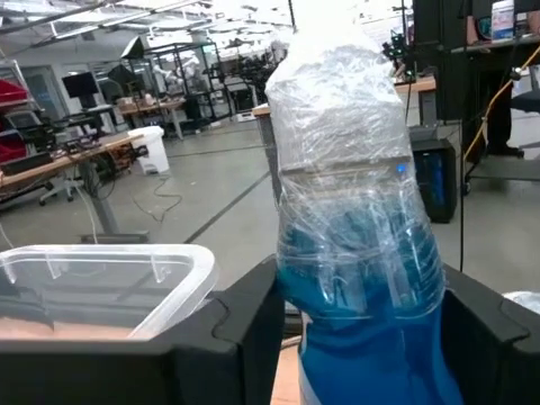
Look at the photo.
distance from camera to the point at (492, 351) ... 6.0 centimeters
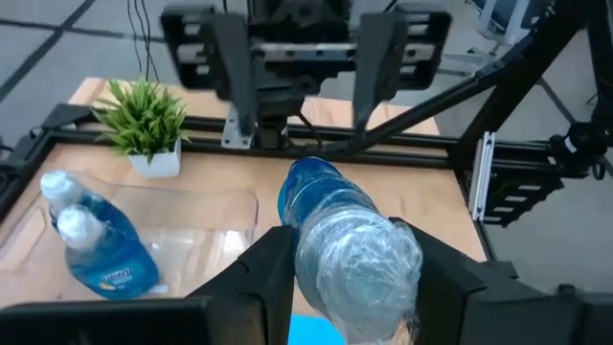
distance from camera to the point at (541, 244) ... 157.6 centimeters
